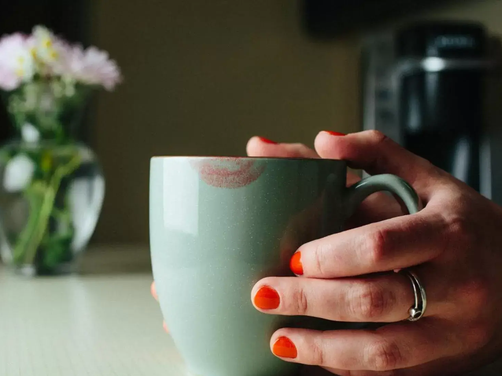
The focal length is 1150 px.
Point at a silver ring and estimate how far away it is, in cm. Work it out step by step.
Position in the image: (418, 296)
Endpoints: (411, 271), (419, 319)
Span in the image = sqrt((419 - 411)^2 + (319 - 271)^2) = 49 px
Actual span ≈ 2.3 cm
Depth = focal length * actual span / span in the image = 1150 * 2.3 / 49 = 54.0 cm
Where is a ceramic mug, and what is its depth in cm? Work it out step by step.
Position in the image: (241, 250)
Endpoints: (177, 348), (300, 159)
Span in the image = sqrt((300 - 177)^2 + (348 - 159)^2) = 225 px
Actual span ≈ 11.1 cm
Depth = focal length * actual span / span in the image = 1150 * 11.1 / 225 = 56.7 cm
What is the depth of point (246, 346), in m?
0.57
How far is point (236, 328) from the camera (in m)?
0.56
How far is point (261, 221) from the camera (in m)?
0.55
